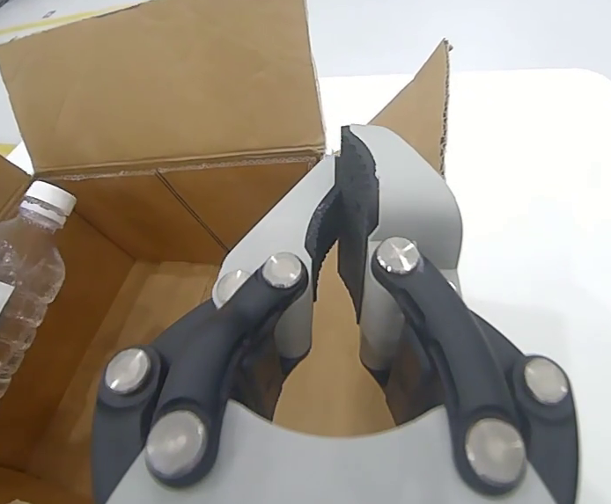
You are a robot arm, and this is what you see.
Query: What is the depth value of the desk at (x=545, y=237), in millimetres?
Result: 357 millimetres
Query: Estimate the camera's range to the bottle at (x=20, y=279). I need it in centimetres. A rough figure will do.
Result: 29 centimetres
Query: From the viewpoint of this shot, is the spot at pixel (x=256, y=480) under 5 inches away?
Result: Yes
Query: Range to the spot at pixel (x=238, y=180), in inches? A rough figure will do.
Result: 13 inches
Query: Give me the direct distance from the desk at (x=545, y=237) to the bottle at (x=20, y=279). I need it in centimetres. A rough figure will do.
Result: 40 centimetres
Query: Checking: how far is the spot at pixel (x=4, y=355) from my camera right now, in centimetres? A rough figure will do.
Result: 29 centimetres
